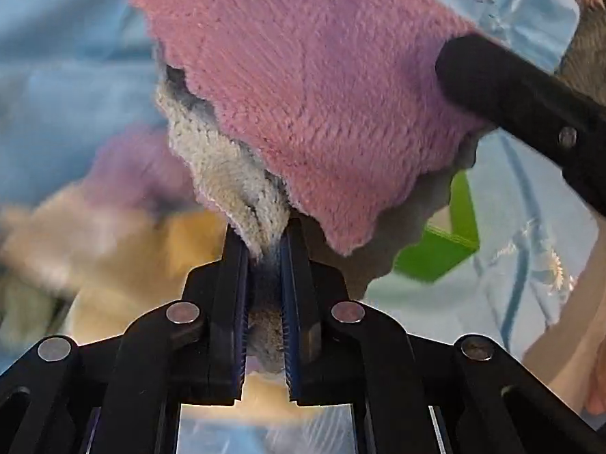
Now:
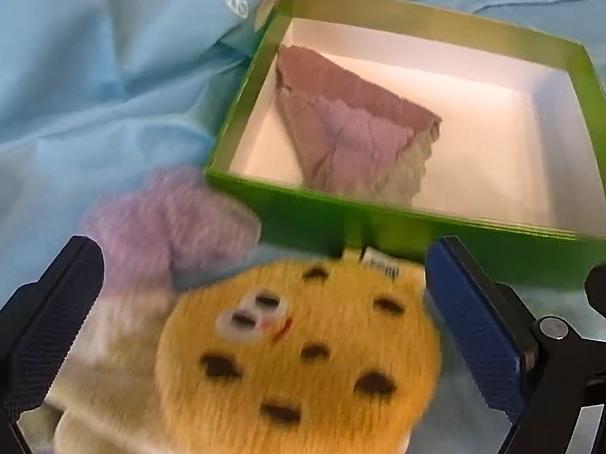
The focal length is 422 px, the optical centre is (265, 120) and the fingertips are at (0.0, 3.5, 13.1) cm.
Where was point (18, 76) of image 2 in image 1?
[29, 11]
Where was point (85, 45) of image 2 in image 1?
[102, 6]
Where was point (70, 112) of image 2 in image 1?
[58, 58]
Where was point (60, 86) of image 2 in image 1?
[60, 32]
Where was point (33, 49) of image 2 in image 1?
out of view
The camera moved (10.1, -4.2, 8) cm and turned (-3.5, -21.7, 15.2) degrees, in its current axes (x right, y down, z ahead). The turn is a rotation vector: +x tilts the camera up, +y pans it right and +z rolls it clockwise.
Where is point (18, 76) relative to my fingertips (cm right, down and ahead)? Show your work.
Match in image 1: (29, 11)
Lens distortion: significant, but it mostly cancels in the depth
With the camera's turn undone = (29, 11) rotated by (3.5, 21.7, -15.2) degrees = (186, 38)
Parallax in x = 186 - 18 = 168 px
Pixels from centre = 186 - 265 = -79 px
Depth = (focal length * move right - pixels from centre * move ahead) / parallax = (422 * 10.1 - (-79) * 8) / 168 = (4262.2 - (-632)) / 168 = 4894.2 / 168 = 29.1 cm
Right of the camera ~ -19.5 cm
Down from the camera ~ -3.5 cm
From the fingertips = (right, down, depth) - fingertips = (-19.5, -3.5, 29.1) - (0.0, 3.5, 13.1) = (-19.5, -7.0, 16.0) cm
Between the fingers? no
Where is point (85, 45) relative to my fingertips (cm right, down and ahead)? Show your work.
Match in image 1: (102, 6)
Lens distortion: significant, but it mostly cancels in the depth
With the camera's turn undone = (102, 6) rotated by (3.5, 21.7, -15.2) degrees = (241, 12)
Parallax in x = 241 - 85 = 156 px
Pixels from centre = 241 - 265 = -24 px
Depth = (focal length * move right - pixels from centre * move ahead) / parallax = (422 * 10.1 - (-24) * 8) / 156 = (4262.2 - (-192)) / 156 = 4454.2 / 156 = 28.6 cm
Right of the camera ~ -13.1 cm
Down from the camera ~ -5.5 cm
From the fingertips = (right, down, depth) - fingertips = (-13.1, -5.5, 28.6) - (0.0, 3.5, 13.1) = (-13.1, -9.0, 15.5) cm
Between the fingers? no
